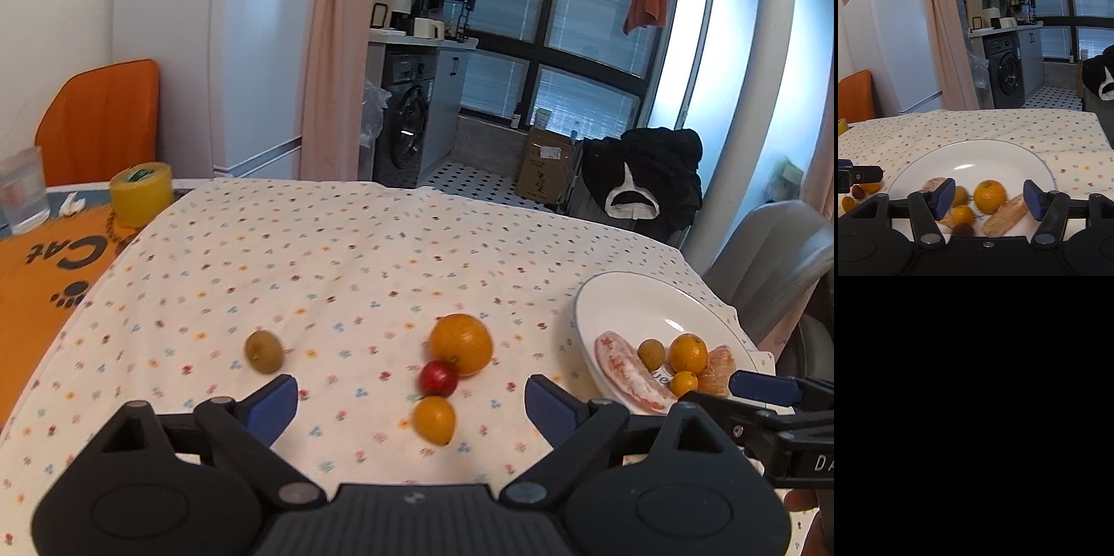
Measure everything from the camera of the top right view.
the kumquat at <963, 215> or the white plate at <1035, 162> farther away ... white plate
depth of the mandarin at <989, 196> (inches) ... 8
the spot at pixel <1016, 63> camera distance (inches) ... 74
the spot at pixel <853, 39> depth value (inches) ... 40
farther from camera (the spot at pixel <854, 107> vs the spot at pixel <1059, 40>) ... spot at pixel <1059, 40>
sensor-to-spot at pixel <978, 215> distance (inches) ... 9
